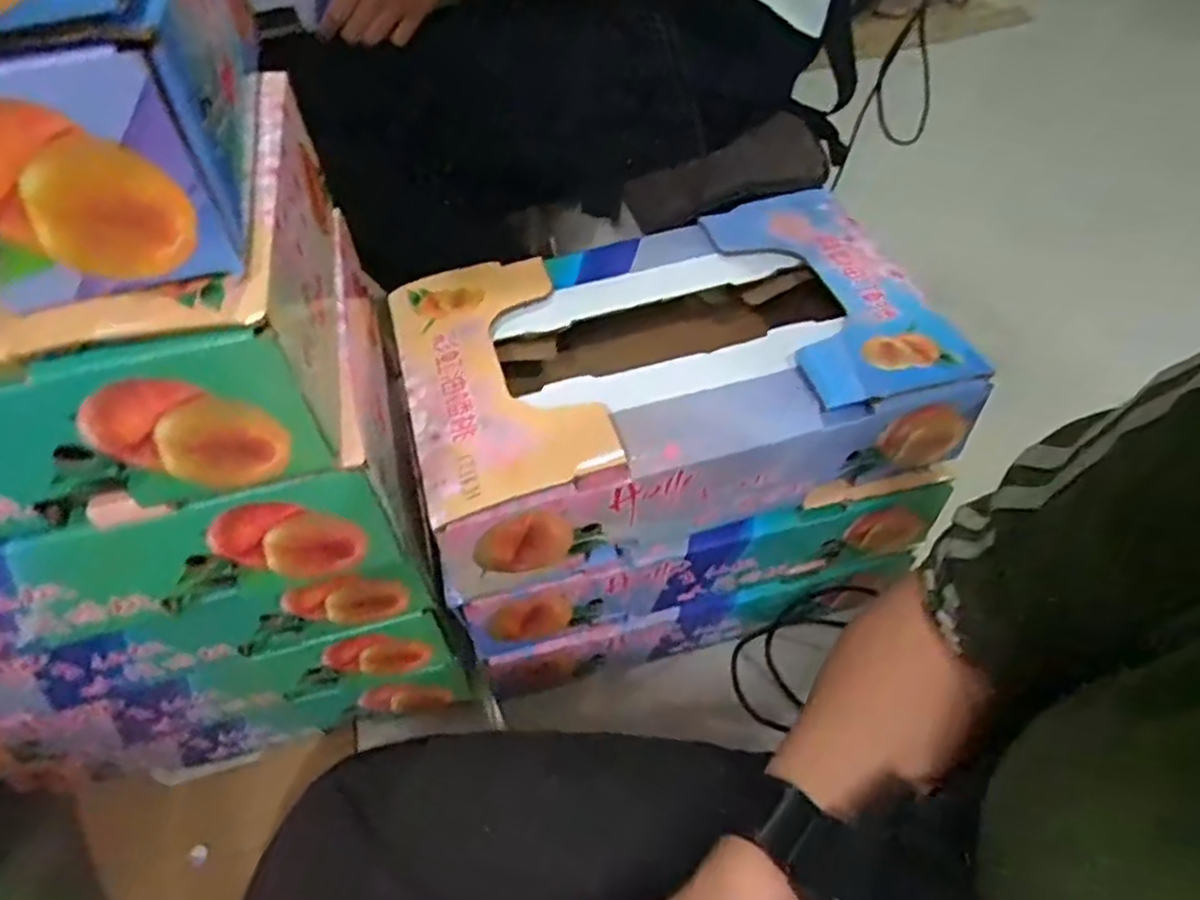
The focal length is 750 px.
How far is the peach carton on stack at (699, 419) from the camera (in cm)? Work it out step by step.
Opposite edges: (425, 507), (993, 369)
True span: about 47.5 cm
Apparent span = sqrt((993 - 425)^2 + (507 - 369)^2) = 585 px
Depth = focal length * true span / apparent span = 750 * 47.5 / 585 = 60.9 cm
